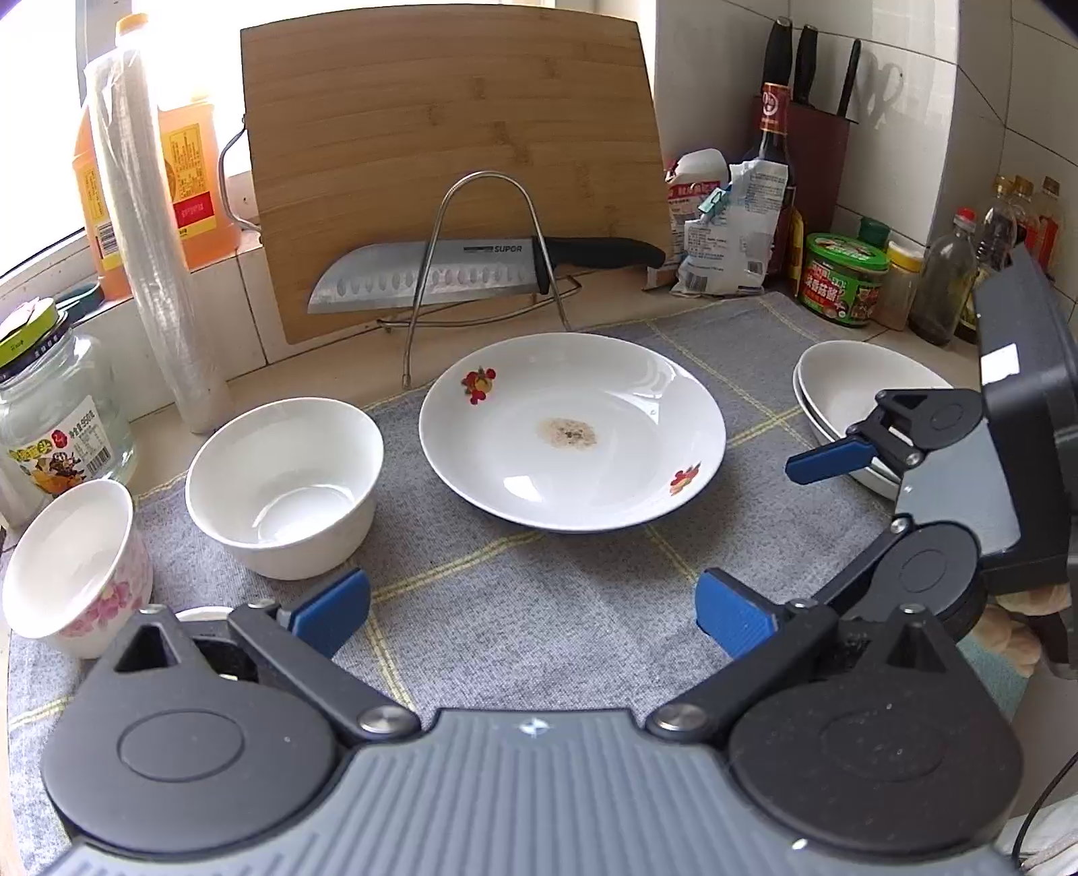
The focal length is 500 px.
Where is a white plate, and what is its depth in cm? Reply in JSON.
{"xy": [573, 432], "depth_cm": 31.8}
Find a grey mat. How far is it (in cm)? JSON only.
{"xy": [539, 607], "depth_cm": 23.9}
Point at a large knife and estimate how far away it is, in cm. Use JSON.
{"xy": [471, 267], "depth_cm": 35.2}
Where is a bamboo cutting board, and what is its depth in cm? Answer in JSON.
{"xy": [445, 155], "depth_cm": 31.8}
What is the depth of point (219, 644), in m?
0.080
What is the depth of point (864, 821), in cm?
3.3
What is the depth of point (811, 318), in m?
0.453
